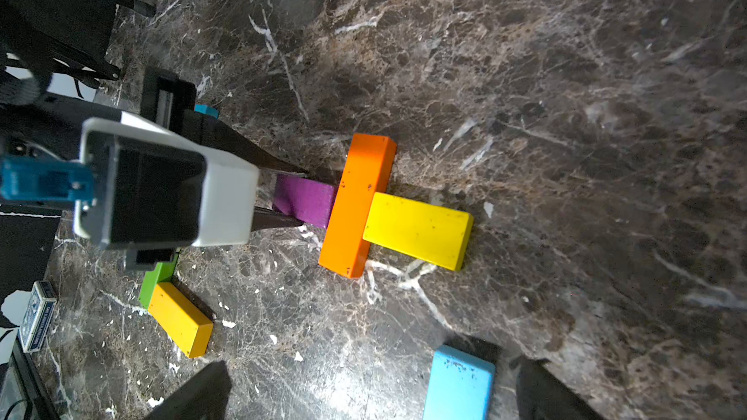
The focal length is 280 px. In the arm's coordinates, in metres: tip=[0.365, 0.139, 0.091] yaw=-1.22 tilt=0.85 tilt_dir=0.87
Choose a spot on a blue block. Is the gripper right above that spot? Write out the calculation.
Blue block: at (456, 402)
Going straight down, the gripper lands at: (436, 341)
Offset right in the picture ≈ 0.012 m
Offset up in the picture ≈ -0.023 m
Picture right, in the arm's axes = (cos(yaw), sin(yaw)) = (cos(-1.22), sin(-1.22)) = (0.344, -0.939)
Picture up, in the arm's axes = (-sin(yaw), cos(yaw)) = (0.939, 0.344)
Move = offset right · picture right + offset up · picture up = 0.012 · (0.344, -0.939) + (-0.023) · (0.939, 0.344) = (-0.017, -0.019) m
Target = tip + move = (0.365, 0.139) + (-0.017, -0.019) = (0.348, 0.120) m
Distance to move = √((-0.017)² + (-0.019)²) = 0.025 m
Lined up (within 0.02 m)? 0.025 ≥ 0.02, so no
